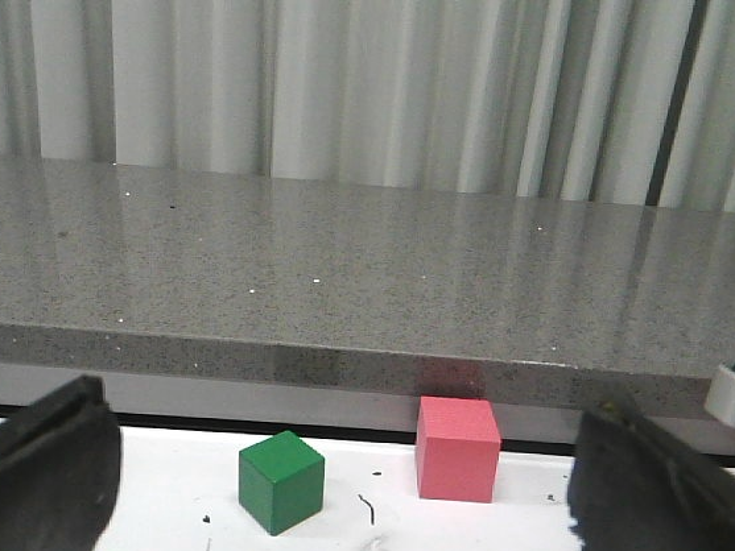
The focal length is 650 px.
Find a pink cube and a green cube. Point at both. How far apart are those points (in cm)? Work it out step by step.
Pink cube: at (458, 438), depth ≈ 50.6 cm
Green cube: at (283, 471), depth ≈ 47.3 cm
Gap across the image ≈ 13.4 cm
Depth gap = 50.6 − 47.3 = 3.3 cm
Distance = √(gap across the image² + depth gap²) = √(13.4² + 3.3²) = 13.8 cm
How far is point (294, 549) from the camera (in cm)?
46.9
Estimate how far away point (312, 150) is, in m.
1.135
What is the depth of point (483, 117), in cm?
110.0
